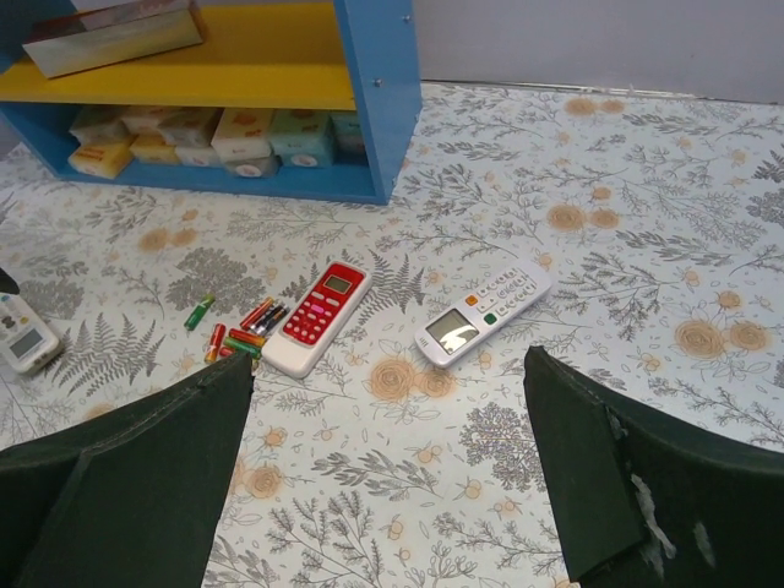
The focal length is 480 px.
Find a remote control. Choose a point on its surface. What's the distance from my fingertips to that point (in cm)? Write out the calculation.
Where the fingertips would meet: at (387, 361), depth ≈ 14.9 cm
Remote control: at (483, 311), depth ≈ 45.0 cm
Forward = object depth - fingertip depth = 45.0 - 14.9 = 30.1 cm
Right of the fingertips ≈ 8.6 cm
Down from the fingertips ≈ -0.8 cm
Distance = sqrt(forward^2 + right^2 + down^2) = sqrt(30.1^2 + 8.6^2 + (-0.8)^2) = 31.3 cm
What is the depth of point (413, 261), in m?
0.524
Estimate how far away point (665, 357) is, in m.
0.424
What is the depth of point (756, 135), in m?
0.561
